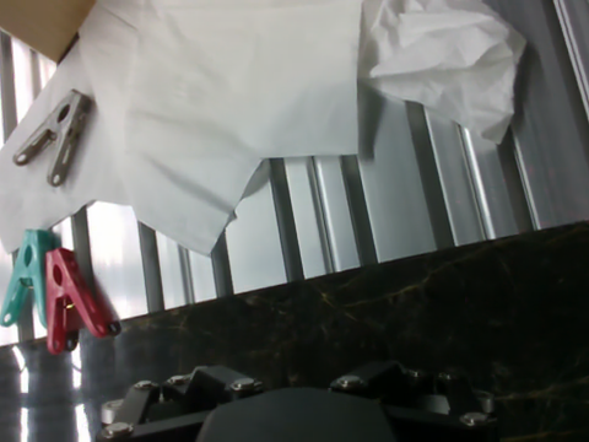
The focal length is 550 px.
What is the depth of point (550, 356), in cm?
26.5
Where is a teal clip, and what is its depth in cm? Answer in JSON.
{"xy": [28, 276], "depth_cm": 31.1}
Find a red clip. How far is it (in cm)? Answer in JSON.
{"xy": [70, 296], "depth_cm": 30.9}
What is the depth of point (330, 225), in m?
0.30
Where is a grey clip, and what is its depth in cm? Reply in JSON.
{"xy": [61, 128], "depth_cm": 31.9}
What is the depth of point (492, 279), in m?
0.28
